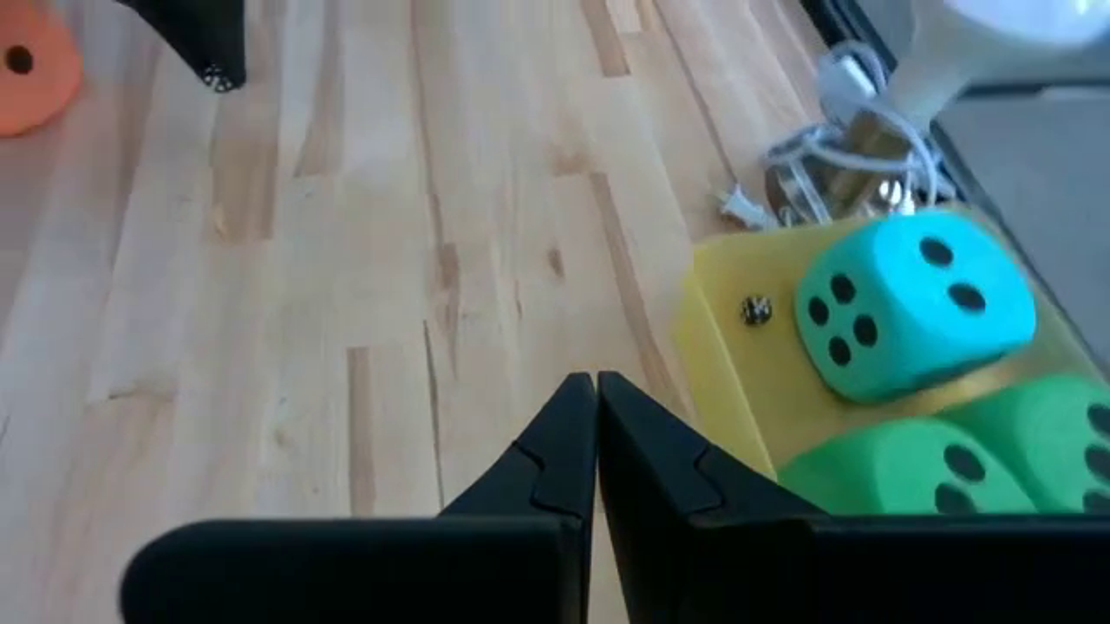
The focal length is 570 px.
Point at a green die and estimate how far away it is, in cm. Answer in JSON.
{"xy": [907, 467], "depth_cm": 22.0}
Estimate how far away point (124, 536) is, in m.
0.263
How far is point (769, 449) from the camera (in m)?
0.312
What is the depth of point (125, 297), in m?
0.320
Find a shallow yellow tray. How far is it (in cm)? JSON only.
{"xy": [772, 413], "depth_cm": 32.1}
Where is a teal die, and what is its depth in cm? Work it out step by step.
Position in the image: (914, 309)
Endpoints: (877, 220), (943, 380)
Size in pixels = sqrt((943 - 877)^2 + (380 - 220)^2) = 173 px
True size ≈ 8.5 cm
Depth = focal length * true size / size in pixels = 570 * 8.5 / 173 = 28.0 cm
